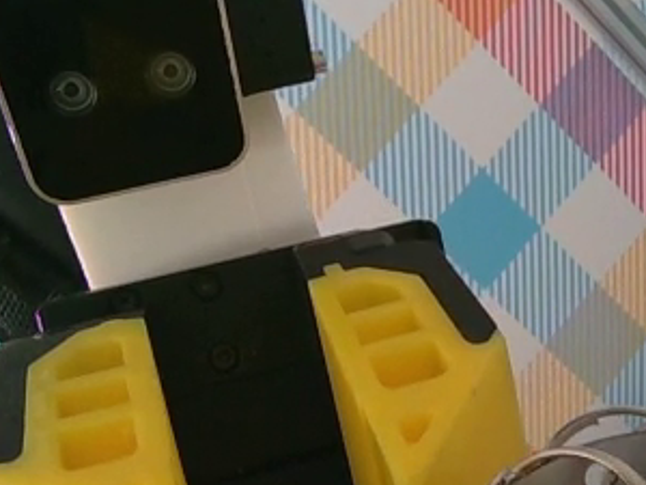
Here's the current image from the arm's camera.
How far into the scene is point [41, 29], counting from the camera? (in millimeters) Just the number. 156
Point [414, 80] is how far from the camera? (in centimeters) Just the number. 82.5
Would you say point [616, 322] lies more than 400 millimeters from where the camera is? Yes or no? yes
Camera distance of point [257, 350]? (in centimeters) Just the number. 17.4
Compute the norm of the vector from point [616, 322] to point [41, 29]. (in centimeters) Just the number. 81.1
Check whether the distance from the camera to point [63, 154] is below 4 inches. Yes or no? no
